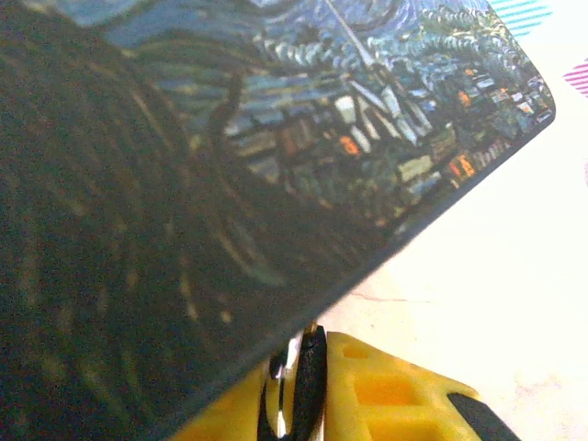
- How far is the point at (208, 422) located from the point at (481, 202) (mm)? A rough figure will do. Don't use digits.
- One hundred ninety-seven millimetres
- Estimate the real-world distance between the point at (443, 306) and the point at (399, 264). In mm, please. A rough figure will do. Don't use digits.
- Twenty-seven millimetres
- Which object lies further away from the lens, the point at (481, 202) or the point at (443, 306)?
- The point at (481, 202)
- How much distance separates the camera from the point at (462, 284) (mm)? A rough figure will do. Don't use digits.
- One hundred sixty-five millimetres
